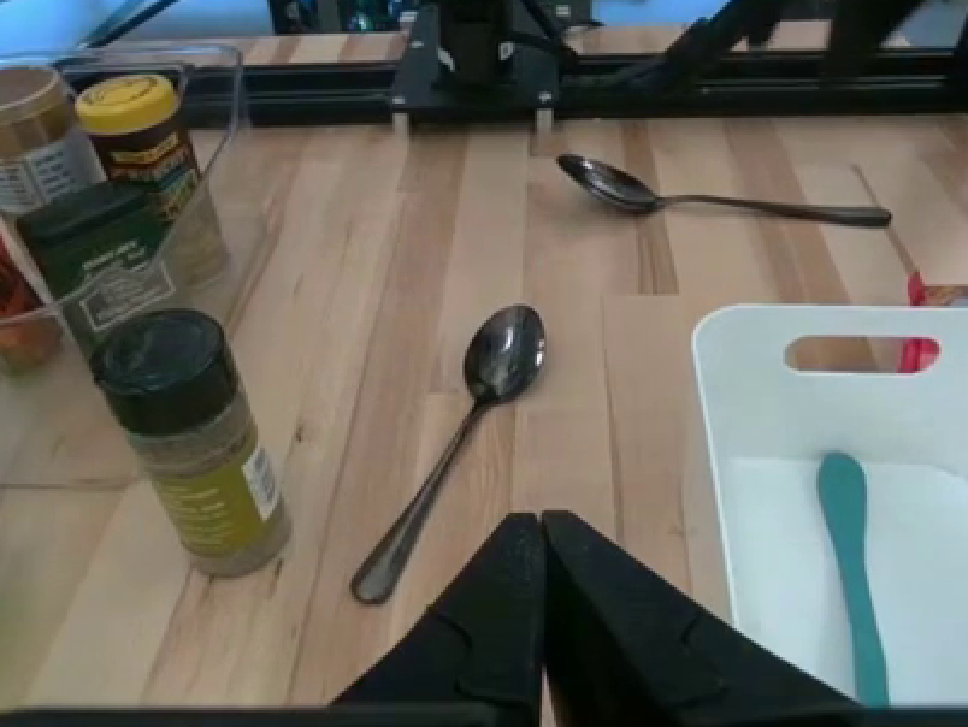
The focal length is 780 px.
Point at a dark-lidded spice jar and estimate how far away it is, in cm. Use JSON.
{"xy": [164, 369], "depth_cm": 25.1}
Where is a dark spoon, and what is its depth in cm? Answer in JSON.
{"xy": [506, 352], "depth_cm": 37.8}
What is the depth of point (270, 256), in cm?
48.3
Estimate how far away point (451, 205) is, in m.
0.511
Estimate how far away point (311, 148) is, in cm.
58.1
